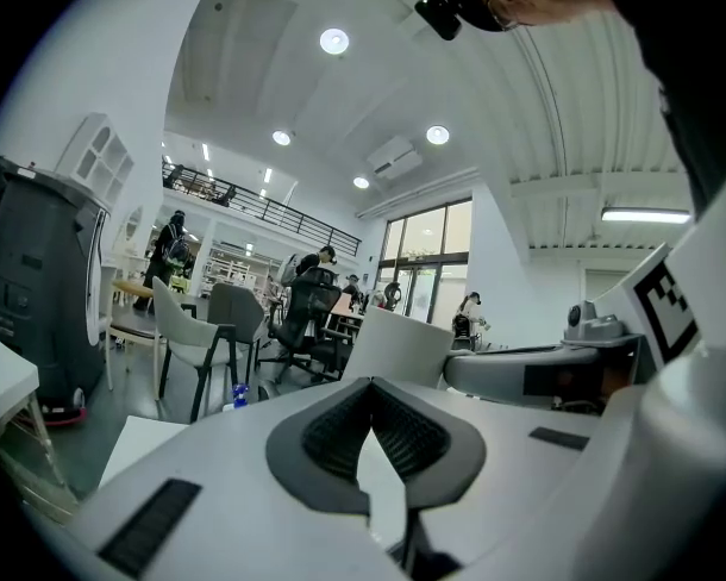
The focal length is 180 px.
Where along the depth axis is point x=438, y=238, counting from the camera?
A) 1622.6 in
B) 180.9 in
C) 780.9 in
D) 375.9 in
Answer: B
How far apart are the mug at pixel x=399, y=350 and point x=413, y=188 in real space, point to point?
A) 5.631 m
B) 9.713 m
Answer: A
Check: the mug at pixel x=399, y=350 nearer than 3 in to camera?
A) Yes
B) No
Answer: B
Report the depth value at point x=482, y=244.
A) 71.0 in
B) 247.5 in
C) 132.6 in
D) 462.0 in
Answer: C
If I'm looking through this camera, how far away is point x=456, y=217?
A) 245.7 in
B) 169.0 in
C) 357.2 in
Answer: B
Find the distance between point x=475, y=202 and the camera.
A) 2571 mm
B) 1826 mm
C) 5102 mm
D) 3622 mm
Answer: D
